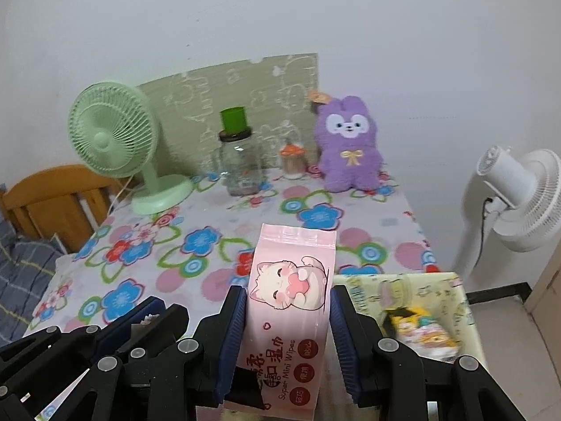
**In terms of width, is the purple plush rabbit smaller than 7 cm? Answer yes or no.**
No

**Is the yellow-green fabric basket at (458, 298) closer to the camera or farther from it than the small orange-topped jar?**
Closer

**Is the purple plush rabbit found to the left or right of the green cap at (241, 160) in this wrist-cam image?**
Right

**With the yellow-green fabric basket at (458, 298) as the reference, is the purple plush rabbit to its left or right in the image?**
Left

